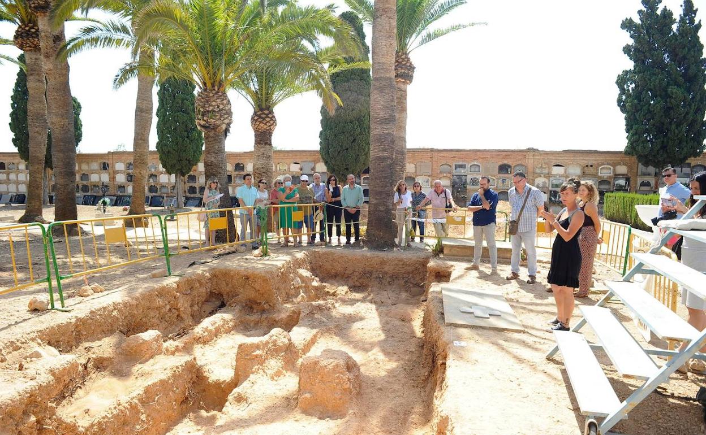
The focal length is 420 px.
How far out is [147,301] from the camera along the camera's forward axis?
5.73 metres

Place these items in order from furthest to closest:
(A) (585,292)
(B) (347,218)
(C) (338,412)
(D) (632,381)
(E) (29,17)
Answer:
1. (E) (29,17)
2. (B) (347,218)
3. (A) (585,292)
4. (C) (338,412)
5. (D) (632,381)

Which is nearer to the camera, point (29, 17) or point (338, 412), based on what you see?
point (338, 412)

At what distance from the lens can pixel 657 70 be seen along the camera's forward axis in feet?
63.1

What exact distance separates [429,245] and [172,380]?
6.42m

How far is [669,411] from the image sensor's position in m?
3.02

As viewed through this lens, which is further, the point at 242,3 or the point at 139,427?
the point at 242,3

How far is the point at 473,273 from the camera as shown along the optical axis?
24.8ft

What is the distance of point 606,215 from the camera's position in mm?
19422

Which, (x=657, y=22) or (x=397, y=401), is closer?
(x=397, y=401)

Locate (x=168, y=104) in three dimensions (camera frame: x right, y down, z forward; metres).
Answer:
(-9.60, -5.88, 21.94)

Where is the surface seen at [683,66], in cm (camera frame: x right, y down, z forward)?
(1511, -690, 1927)

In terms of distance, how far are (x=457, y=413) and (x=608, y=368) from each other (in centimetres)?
169

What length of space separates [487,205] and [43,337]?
6.52 m

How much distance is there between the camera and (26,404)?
11.9 feet

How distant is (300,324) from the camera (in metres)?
6.57

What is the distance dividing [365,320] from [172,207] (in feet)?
58.5

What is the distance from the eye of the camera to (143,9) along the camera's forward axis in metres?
8.45

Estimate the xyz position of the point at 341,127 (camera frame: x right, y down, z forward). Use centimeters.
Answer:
(-48, -391, 1836)

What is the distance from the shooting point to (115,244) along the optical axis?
10273 millimetres

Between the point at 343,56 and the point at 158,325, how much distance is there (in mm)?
10111

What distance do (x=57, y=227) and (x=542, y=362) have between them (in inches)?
469

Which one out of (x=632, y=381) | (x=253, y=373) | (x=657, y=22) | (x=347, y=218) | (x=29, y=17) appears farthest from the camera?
(x=657, y=22)
